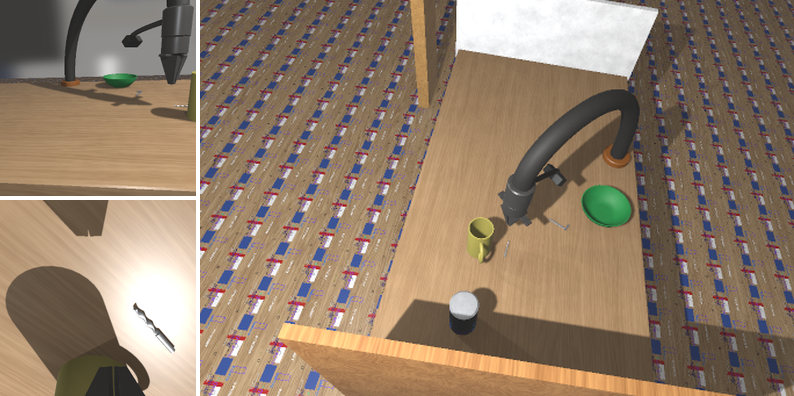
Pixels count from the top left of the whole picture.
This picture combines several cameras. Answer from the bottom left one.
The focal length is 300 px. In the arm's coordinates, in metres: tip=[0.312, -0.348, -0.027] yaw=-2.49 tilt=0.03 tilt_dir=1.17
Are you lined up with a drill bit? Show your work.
Drill bit: at (155, 331)
Going straight down, the gripper lands at: (112, 299)
Error right in the image ≈ 0.031 m
Error up in the image ≈ -0.026 m
Image right, in the arm's axes = (cos(yaw), sin(yaw)) = (cos(-2.49), sin(-2.49)) = (-0.795, -0.606)
Image up, in the arm's axes = (-sin(yaw), cos(yaw)) = (0.606, -0.795)
Move = error right · image right + error up · image up = 0.031 · (-0.795, -0.606) + (-0.026) · (0.606, -0.795) = (-0.040, 0.002) m
New position = tip + move = (0.312, -0.348) + (-0.040, 0.002) = (0.272, -0.346) m
Length of the move = √((-0.040)² + 0.002²) = 0.040 m
Lined up (within 0.02 m)? 0.040 ≥ 0.02, so no
